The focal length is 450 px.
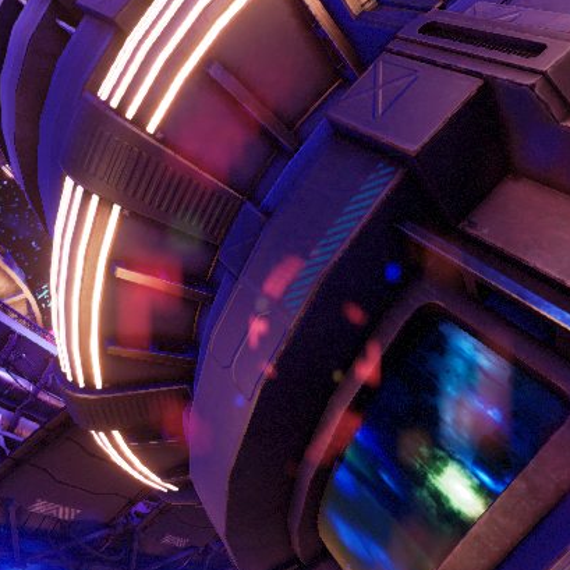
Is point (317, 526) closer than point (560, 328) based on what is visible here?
No

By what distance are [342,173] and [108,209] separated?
1806 millimetres

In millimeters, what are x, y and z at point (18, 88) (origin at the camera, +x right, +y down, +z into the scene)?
(-4320, -3123, 8018)

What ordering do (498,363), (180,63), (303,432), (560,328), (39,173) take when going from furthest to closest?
(39,173) → (180,63) → (303,432) → (498,363) → (560,328)

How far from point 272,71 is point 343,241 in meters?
1.65

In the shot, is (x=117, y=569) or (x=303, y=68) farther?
(x=117, y=569)

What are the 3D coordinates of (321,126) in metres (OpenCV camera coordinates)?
(0.26, -1.08, 3.28)

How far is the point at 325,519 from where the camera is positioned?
351 cm

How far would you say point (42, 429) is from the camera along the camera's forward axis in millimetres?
8841

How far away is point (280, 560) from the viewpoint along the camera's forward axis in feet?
14.0

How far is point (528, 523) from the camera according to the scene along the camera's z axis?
2.02 m

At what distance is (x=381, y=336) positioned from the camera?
2.84 meters

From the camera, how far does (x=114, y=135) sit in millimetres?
3275

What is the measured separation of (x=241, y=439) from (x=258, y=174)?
207cm

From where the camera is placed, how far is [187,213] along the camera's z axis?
357cm

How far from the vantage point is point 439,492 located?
8.38 ft

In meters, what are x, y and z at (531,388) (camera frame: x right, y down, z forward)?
(1.39, 0.59, 2.39)

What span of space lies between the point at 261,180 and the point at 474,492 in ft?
8.92

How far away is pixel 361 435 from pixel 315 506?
926 mm

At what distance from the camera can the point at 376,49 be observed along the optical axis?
3249mm

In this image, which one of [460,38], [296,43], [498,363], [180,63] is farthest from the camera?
[296,43]

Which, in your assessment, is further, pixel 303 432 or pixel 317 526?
pixel 317 526

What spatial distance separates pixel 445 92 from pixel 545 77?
47 centimetres
